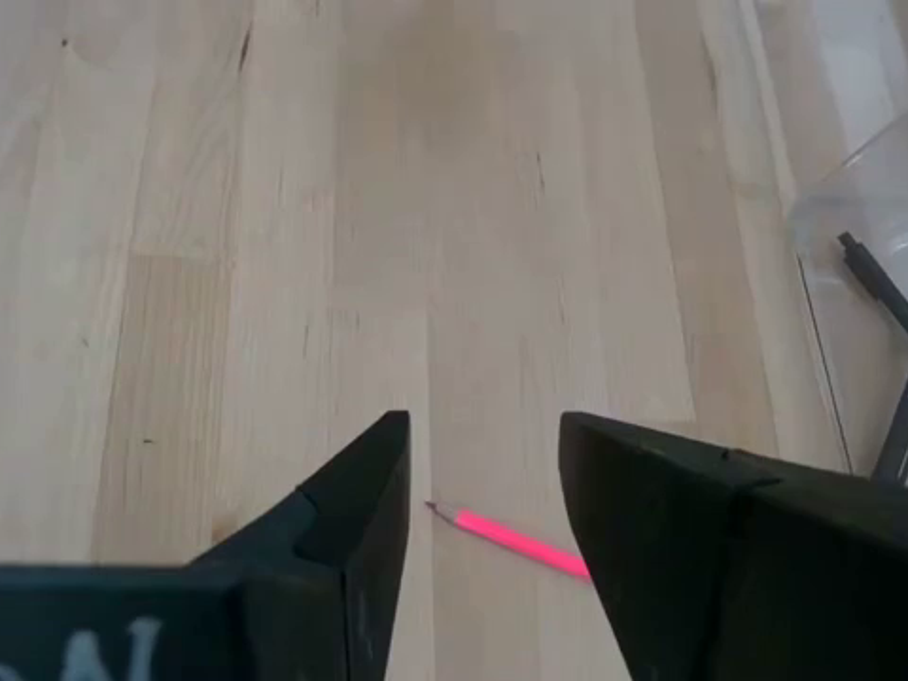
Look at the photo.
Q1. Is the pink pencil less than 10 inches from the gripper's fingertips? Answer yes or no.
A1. yes

